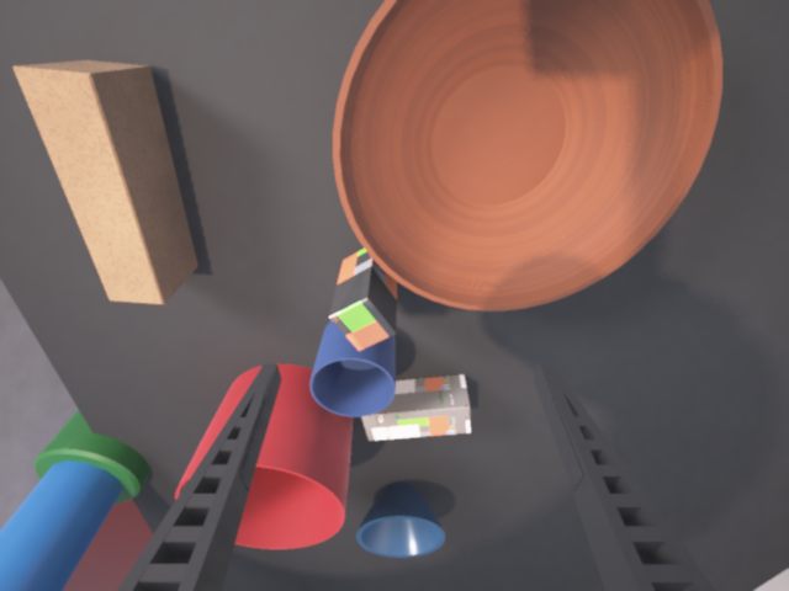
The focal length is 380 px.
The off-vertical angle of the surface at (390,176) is 56°.
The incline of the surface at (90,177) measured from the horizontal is 0°.
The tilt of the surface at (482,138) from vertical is 90°.
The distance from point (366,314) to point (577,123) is 0.142 m.
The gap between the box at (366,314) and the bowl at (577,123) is 0.009 m.
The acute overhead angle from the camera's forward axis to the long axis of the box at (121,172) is 4°.
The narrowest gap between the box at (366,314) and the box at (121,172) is 0.092 m.
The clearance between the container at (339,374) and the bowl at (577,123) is 0.053 m.
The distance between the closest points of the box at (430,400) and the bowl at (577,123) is 0.092 m.
